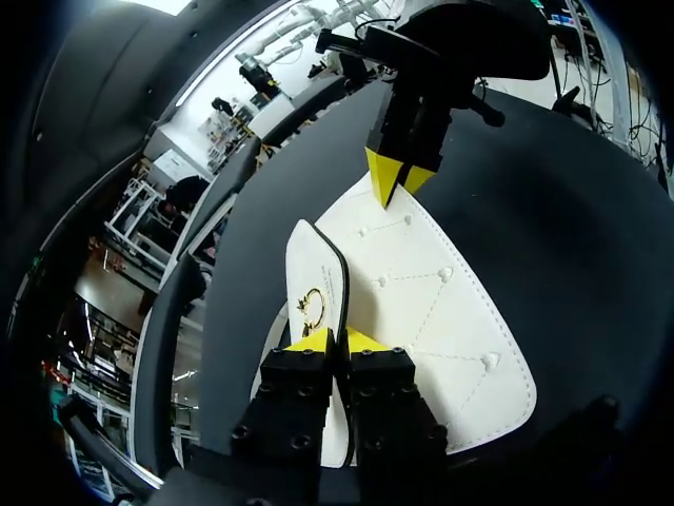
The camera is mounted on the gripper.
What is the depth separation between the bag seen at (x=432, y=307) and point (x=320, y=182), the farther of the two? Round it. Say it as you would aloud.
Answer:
twenty-eight centimetres
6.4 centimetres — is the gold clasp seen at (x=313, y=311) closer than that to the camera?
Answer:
no
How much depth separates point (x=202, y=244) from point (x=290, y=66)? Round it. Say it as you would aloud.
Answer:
two hundred thirty-two centimetres
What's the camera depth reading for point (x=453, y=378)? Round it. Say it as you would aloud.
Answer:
seven centimetres
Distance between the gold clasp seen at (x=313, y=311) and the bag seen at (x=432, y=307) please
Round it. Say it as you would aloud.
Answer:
eight centimetres
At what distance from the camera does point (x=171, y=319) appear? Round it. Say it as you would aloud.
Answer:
seventy-three centimetres
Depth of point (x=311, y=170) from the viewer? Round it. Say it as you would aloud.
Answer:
forty-four centimetres
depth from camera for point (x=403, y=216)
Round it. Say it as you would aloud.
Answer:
fourteen centimetres
